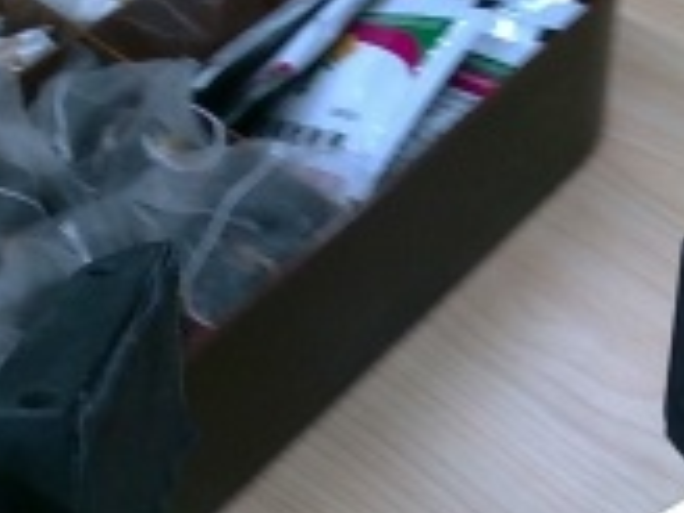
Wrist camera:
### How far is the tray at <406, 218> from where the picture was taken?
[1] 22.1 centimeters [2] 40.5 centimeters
1

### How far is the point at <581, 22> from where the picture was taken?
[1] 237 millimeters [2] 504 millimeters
1

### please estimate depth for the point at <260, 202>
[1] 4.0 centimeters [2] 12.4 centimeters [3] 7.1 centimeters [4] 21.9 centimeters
4

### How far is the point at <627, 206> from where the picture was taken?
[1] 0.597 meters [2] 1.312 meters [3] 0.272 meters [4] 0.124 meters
3

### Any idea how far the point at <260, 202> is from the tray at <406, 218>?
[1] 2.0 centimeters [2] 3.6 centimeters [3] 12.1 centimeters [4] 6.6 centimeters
2

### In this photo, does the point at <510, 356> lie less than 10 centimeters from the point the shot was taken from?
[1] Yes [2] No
2

